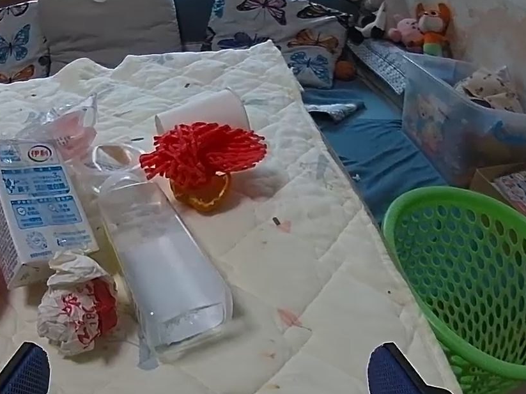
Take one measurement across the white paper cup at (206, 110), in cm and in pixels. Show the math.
Physical size ≈ 8.7 cm
Opposite edges: (158, 113), (244, 109)
Size in pixels = √((244 - 158)² + (113 - 109)²) = 86 px
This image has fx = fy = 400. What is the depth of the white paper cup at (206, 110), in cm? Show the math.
Distance = focal length × physical size / size in pixels = 400 × 8.7 / 86 = 40.5 cm
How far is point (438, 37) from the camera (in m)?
1.154
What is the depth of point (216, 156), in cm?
33.6
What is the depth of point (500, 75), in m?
0.858
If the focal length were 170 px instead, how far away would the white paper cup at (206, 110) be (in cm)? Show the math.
Distance = focal length × physical size / size in pixels = 170 × 8.7 / 86 = 17.2 cm
